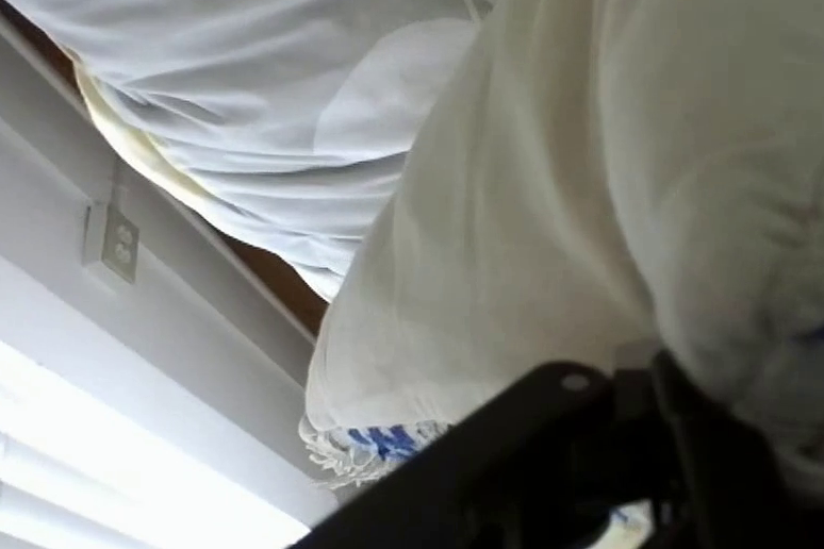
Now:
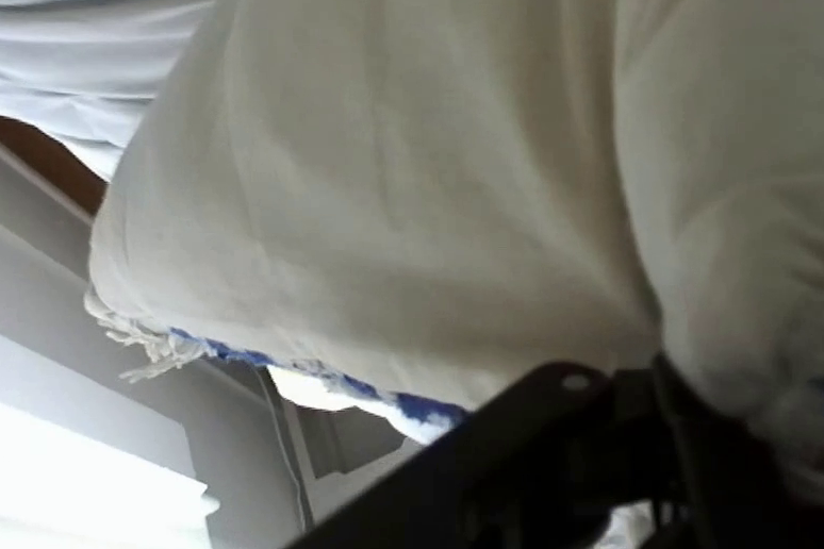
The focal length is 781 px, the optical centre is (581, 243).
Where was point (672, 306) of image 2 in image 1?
moved
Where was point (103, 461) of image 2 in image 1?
[278, 524]
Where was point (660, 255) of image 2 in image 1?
moved
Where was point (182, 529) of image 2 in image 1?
out of view
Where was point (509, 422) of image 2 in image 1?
on the gripper
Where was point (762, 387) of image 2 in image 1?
on the gripper
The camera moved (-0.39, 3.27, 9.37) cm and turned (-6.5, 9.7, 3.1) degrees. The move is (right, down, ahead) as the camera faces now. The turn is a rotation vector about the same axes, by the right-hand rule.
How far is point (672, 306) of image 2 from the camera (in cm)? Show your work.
Match in image 1: it moved, so can't triangulate
Depth by eye ~ 10.8 cm
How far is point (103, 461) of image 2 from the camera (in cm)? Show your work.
Match in image 1: (278, 524)
Lens distortion: small
Corrected for the turn = (278, 524) rotated by (6.5, -9.7, -3.1) degrees = (143, 466)
Shift in x = 143 - 103 = 40 px
Pixels from centre = 143 - 581 = -438 px
Depth = (focal length * move right - pixels from centre * move ahead) / shift = (781 * (-0.39) - (-438) * 9.37) / 40 = (-304.59 - (-4104.06)) / 40 = 3799.47 / 40 = 95.0 cm
